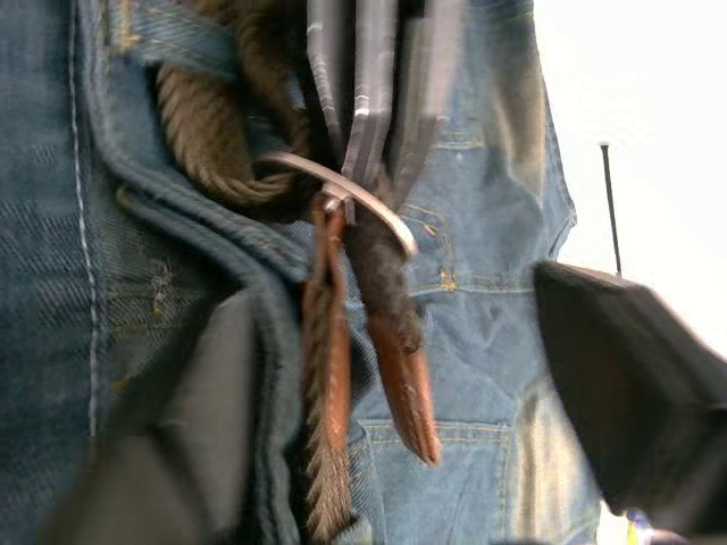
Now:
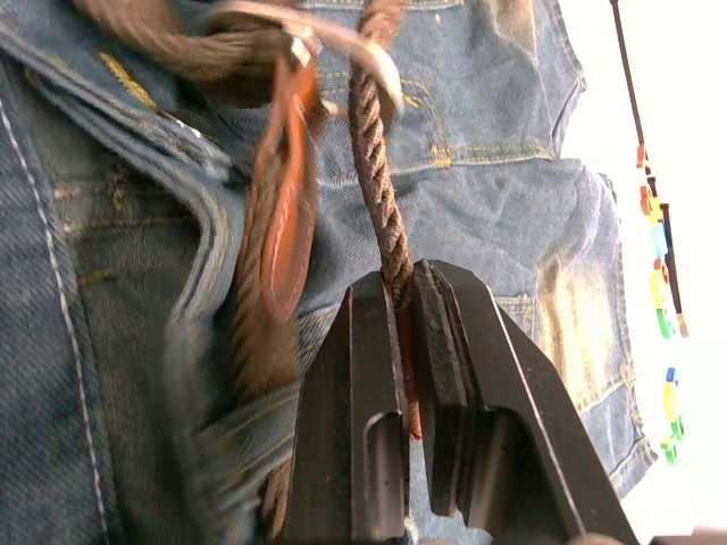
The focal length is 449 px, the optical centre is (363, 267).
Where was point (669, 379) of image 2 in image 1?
[631, 518]
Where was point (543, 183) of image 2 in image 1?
[535, 317]
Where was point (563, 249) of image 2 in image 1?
[544, 382]
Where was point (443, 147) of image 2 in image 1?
[450, 272]
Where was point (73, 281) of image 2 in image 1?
[105, 383]
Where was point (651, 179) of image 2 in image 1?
hidden
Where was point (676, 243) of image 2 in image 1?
hidden
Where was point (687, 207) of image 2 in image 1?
hidden
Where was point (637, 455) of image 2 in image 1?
out of view
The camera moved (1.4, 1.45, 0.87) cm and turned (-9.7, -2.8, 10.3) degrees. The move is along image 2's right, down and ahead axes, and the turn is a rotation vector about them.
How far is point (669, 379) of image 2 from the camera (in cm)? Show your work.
In image 1: (631, 518)
Lens distortion: small
With the camera's turn undone = (631, 518) rotated by (9.7, 2.8, -10.3) degrees = (675, 382)
Disparity in x = 675 - 669 = 6 px, too small to triangulate
Estimated depth ≈ 59.4 cm
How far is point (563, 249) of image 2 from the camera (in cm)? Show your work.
In image 1: (544, 382)
Lens distortion: small
With the camera's turn undone = (544, 382) rotated by (9.7, 2.8, -10.3) degrees = (577, 270)
Disparity in y = 270 - 249 = 21 px
Pixels from centre = 270 - 267 = 3 px
Depth = (focal length × move down - pixels from centre × move ahead) / disparity = (449 × 1.45 - 3 × 0.87) / 21 = (651.05 - 2.61) / 21 = 648.44 / 21 = 30.9 cm
